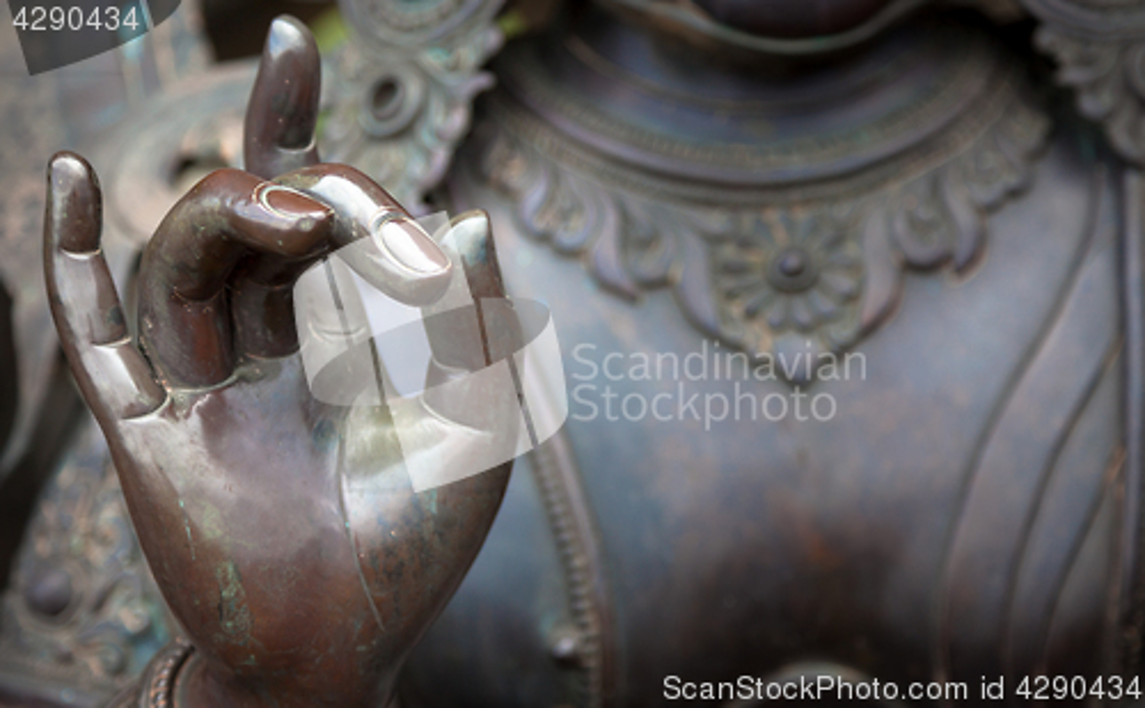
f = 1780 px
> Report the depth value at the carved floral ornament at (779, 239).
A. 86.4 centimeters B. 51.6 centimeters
A.
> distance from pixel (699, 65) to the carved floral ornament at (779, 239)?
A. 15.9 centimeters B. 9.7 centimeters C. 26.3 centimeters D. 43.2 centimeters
B.
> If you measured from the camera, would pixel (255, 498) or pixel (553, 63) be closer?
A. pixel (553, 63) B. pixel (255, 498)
B.
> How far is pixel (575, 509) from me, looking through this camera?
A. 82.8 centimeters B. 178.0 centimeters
A.
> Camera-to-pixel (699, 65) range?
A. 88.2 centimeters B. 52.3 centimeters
A.
